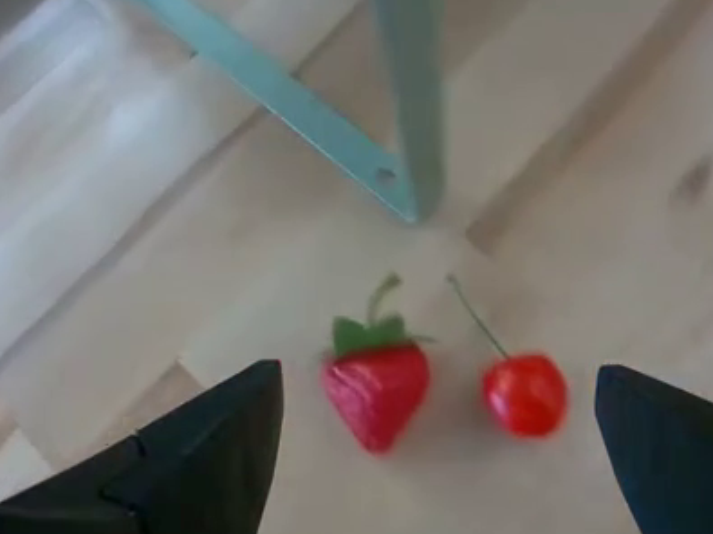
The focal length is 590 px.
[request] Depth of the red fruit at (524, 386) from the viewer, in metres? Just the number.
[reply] 0.165
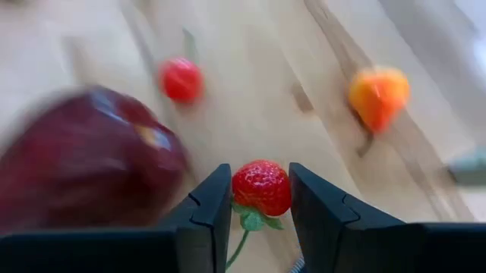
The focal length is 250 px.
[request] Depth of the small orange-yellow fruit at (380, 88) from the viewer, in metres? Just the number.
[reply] 0.138
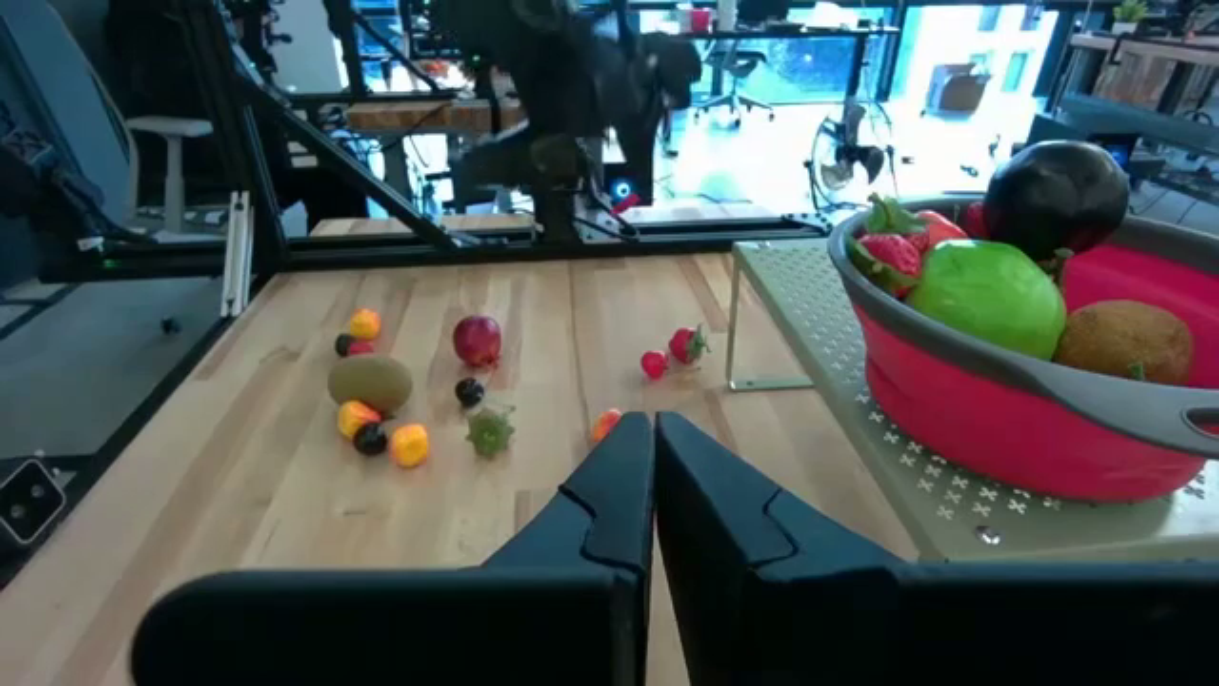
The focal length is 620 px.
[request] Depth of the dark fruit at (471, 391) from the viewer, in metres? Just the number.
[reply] 0.532
